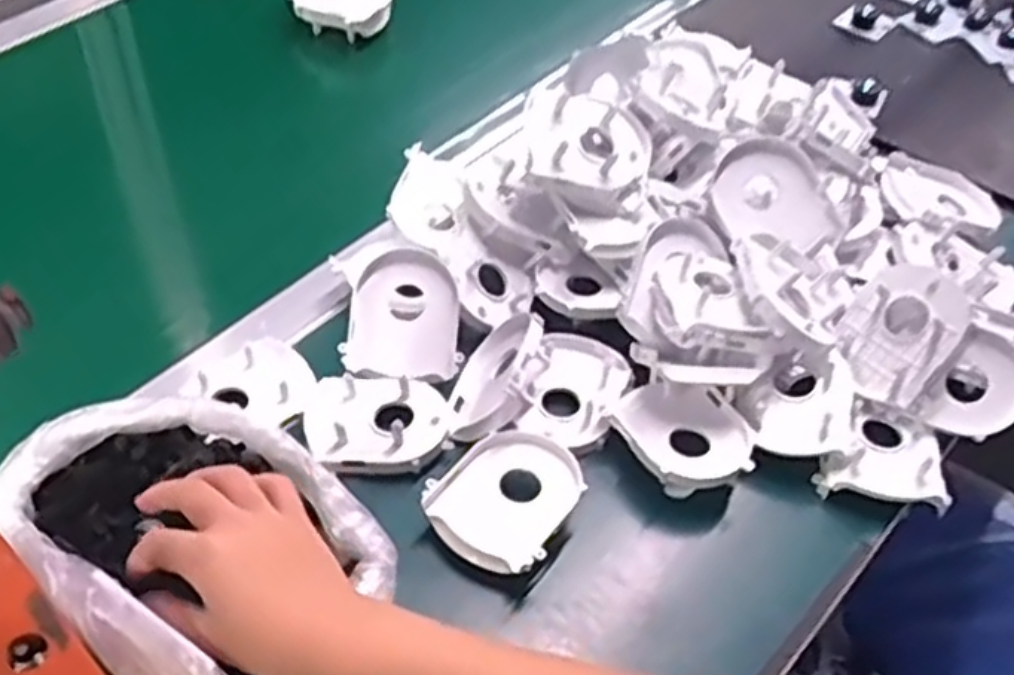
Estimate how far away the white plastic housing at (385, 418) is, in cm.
55.6
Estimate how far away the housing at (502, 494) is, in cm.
52.3
